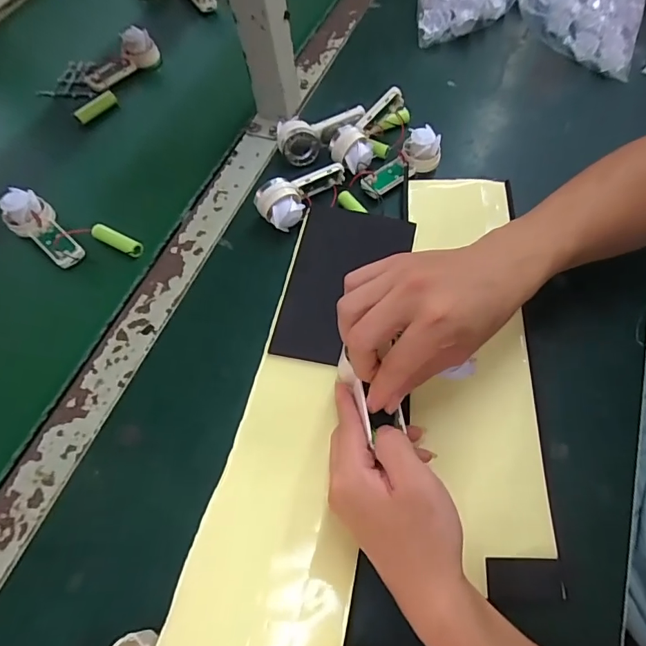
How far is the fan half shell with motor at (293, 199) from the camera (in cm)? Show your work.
Edges: (273, 227), (340, 163)
Real size ≈ 8.9 cm
Size in pixels = √((340 - 273)² + (227 - 163)²) = 93 px
Focal length ≈ 460 px
Depth = focal length · real size / size in pixels = 460 · 8.9 / 93 = 44.0 cm
